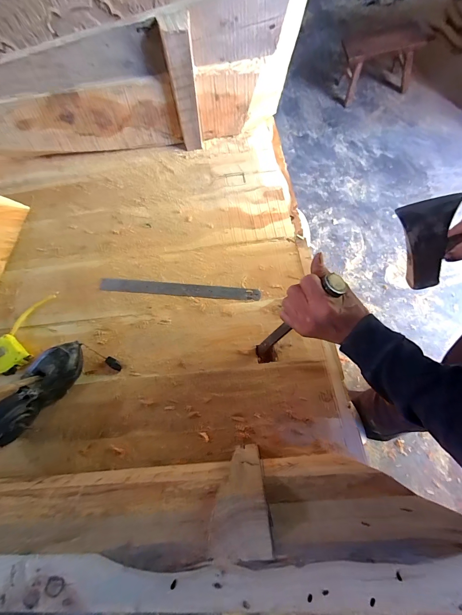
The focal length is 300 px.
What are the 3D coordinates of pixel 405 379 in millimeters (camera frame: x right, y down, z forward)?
(225, 93, 382)

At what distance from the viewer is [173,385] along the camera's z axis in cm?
54.4

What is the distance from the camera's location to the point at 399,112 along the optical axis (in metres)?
1.835

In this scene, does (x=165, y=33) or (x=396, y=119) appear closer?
(x=165, y=33)

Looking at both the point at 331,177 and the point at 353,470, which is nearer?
the point at 353,470

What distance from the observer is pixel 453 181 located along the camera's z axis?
63.00 inches

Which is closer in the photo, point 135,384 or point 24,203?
point 135,384

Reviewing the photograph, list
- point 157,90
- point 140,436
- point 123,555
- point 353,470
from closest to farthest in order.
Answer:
1. point 123,555
2. point 353,470
3. point 140,436
4. point 157,90

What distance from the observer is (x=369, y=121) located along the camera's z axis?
1806 millimetres

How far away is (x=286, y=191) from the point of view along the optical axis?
2.409 feet

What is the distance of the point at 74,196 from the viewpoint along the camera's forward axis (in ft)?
2.404

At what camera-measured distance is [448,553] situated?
0.245m

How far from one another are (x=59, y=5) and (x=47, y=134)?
1.276m

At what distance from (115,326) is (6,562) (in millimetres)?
380

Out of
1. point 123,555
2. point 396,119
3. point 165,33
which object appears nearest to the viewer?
point 123,555

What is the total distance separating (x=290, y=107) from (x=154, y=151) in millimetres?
1519

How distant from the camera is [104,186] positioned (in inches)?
29.45

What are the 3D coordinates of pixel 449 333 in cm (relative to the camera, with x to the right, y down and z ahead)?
(89.9, 10.9, 123.2)

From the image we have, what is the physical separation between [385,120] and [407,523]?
2.135 m

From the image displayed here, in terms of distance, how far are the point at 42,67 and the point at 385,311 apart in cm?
135.3

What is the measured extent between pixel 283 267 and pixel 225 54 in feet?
1.571

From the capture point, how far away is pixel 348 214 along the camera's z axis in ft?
5.044

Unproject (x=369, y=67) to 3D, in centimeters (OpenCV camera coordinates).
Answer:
(85.5, -147.6, 193.6)
